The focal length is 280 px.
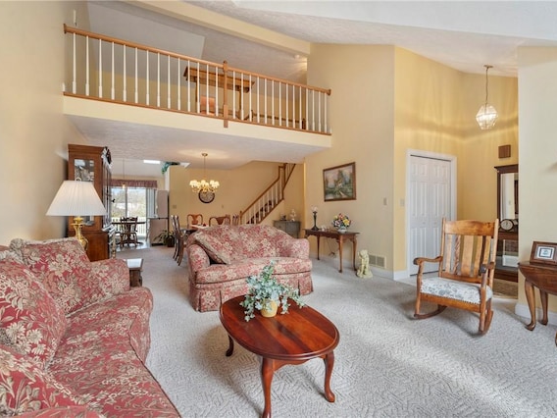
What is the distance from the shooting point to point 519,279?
9.67 feet

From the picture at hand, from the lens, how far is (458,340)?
2.35 m

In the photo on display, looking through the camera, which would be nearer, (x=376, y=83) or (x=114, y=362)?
(x=114, y=362)

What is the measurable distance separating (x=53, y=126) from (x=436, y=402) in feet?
14.5

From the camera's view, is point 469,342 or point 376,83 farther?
point 376,83

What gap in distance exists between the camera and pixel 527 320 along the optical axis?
2.75m

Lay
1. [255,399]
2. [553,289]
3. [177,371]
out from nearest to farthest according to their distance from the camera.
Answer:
[255,399] < [177,371] < [553,289]

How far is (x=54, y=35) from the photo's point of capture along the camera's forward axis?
11.1ft

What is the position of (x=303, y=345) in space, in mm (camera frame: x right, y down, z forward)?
(134, 724, 1493)

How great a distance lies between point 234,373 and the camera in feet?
6.33

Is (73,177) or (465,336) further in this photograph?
(73,177)

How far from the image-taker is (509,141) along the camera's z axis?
464cm

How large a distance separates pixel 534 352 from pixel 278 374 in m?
2.02

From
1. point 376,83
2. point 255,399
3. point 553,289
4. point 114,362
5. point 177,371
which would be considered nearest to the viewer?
point 114,362

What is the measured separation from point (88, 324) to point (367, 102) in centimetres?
487

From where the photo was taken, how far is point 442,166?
4.99m

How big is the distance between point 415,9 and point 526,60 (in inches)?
50.0

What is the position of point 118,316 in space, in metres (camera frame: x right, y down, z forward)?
(-0.99, 0.66, 1.77)

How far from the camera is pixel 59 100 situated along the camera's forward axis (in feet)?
11.8

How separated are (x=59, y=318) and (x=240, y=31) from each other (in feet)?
18.5

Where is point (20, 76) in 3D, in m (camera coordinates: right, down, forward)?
(-2.12, -1.09, 2.39)

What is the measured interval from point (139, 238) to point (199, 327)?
32.3ft

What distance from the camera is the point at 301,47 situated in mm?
6262
